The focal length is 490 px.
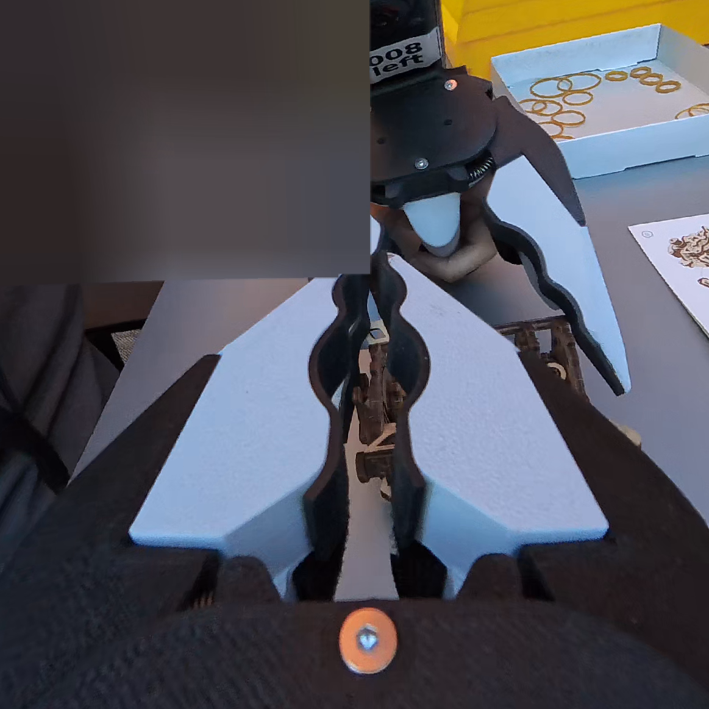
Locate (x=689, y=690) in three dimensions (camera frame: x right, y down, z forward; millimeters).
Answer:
(32, 31, 49)

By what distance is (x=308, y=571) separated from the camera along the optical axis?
220 millimetres

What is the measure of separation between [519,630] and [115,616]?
0.045m

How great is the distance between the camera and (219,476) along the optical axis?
75 millimetres

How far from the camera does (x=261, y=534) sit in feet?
0.227

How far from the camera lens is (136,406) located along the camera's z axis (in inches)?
11.77

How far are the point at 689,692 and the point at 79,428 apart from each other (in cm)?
34.6

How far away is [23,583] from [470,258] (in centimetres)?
23.3

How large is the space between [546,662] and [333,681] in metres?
0.021

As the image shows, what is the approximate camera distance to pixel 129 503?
0.237 ft

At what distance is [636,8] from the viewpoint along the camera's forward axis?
41.8 centimetres

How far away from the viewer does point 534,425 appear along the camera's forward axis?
80 mm

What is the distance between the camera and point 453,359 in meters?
0.093

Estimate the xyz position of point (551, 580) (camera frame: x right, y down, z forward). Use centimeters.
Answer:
(2.4, 2.7, 6.2)

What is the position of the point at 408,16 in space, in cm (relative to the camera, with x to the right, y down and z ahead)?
(2.0, -12.4, 16.6)

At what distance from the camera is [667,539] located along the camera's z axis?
2.55 inches
